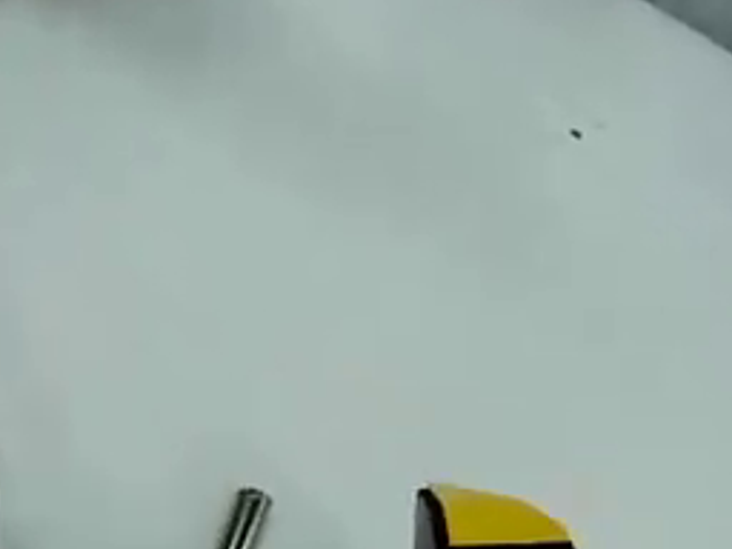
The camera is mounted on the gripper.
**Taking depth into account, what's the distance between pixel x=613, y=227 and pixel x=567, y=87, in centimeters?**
Just about 18.6 centimeters.

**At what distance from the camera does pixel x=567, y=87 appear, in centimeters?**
Looks like 46.9 centimeters.

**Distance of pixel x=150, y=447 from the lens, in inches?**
Looks like 6.9 inches.

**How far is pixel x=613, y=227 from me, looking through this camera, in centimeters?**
Pixel x=613, y=227 sits about 33.2 centimeters away.

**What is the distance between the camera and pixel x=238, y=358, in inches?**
8.2 inches.

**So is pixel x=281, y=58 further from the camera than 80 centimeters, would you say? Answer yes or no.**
No.

